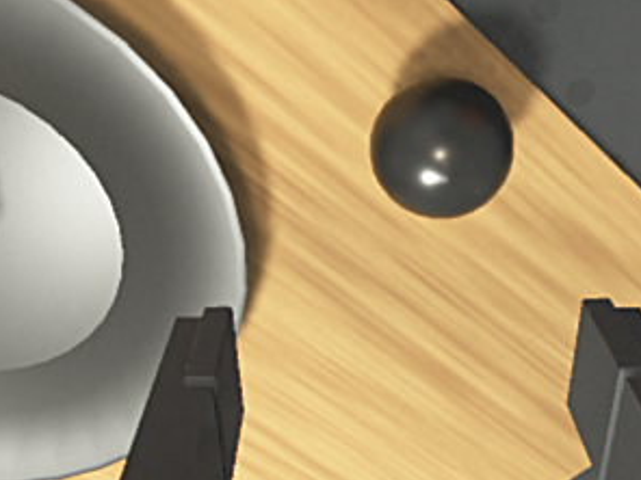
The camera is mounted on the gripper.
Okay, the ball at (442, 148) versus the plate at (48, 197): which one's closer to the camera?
the ball
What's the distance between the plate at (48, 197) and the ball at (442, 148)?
13.5 centimetres
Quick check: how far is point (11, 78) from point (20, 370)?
12.1 centimetres
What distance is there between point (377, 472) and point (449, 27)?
19.5 centimetres
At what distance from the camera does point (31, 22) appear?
19.4 centimetres
